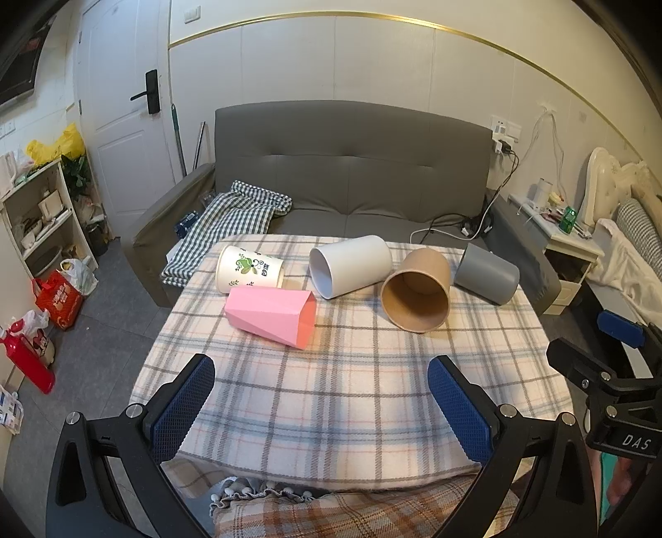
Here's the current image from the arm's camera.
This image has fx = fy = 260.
**Question:** An arm moving in from the image's left side grabs the first object it reaches horizontally. Which is it, the printed white cup at (240, 266) or the brown paper cup at (414, 294)?
**Answer:** The printed white cup

**Question:** Turn the photo upside down with a half-turn. Is the printed white cup at (240, 266) then to the right or left of the plain white cup at (348, 266)?
**Answer:** Right

